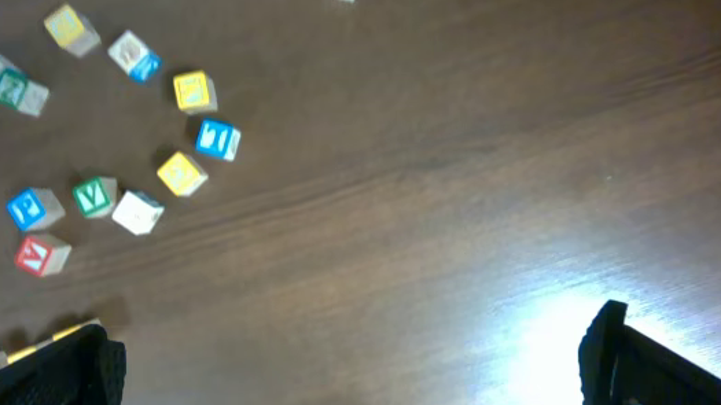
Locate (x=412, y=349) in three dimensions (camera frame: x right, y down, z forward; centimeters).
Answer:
(5.0, 14.4, 44.6)

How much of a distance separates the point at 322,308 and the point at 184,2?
1.129 ft

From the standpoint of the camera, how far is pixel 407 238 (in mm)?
446

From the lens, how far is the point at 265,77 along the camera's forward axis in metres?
0.444

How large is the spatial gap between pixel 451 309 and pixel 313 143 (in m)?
0.213

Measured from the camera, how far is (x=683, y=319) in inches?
17.91

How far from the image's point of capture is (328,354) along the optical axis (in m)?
0.443

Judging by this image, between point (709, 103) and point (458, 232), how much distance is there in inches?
10.95

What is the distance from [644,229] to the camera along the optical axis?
0.454 metres

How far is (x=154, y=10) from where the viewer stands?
44.2 cm

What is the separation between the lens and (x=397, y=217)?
0.446 meters

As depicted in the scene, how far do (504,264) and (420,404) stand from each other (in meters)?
0.160

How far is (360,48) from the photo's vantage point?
447mm

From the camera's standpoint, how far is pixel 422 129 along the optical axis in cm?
44.8

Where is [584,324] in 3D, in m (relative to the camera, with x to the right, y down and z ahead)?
(0.217, 0.119, 0.452)

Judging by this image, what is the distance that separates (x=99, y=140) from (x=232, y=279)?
0.654ft

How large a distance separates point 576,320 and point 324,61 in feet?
1.170

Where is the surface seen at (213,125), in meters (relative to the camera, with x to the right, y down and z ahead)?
(-0.139, -0.073, 0.411)
